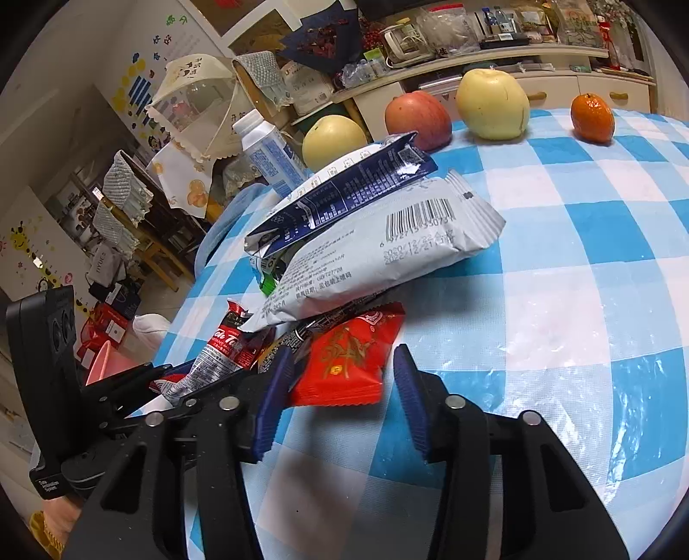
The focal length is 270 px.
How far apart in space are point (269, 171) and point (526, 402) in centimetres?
35.0

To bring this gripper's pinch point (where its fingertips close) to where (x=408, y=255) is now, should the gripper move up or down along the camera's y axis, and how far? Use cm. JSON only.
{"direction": "up", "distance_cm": 4.8}

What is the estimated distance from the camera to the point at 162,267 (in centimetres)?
178.0

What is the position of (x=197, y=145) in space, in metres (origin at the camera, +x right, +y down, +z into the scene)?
(-0.695, -0.649, 0.966)

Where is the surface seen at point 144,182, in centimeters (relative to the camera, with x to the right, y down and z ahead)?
(-96.3, -48.9, 91.5)

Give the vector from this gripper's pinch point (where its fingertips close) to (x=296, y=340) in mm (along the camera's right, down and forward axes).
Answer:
(-28, -7, 8)

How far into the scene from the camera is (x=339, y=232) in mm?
145

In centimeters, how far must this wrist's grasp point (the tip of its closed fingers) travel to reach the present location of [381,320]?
2.5

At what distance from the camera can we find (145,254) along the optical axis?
145.7 cm

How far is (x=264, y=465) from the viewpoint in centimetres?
12.5

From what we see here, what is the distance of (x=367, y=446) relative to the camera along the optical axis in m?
0.110

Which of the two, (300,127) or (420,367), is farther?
(300,127)

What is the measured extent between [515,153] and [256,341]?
0.874 ft

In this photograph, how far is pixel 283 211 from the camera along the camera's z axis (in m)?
0.162

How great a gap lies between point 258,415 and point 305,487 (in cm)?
7.3

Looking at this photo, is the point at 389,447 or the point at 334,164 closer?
the point at 389,447

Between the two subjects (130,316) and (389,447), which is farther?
(130,316)

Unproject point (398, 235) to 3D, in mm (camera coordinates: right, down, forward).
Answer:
(21, -21, 108)

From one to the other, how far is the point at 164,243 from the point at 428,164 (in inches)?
67.72

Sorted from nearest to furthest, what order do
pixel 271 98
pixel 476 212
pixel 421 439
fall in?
pixel 421 439, pixel 476 212, pixel 271 98

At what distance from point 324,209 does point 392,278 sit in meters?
0.083

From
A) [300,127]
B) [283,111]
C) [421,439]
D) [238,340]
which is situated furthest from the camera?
[300,127]

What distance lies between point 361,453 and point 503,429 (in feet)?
0.230

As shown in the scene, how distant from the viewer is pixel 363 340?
0.117m

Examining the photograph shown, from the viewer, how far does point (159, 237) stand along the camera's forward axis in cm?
133.4

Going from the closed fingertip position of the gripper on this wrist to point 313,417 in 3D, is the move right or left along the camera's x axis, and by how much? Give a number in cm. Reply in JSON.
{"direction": "left", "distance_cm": 1.9}

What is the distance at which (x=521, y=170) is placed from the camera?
17.1 centimetres
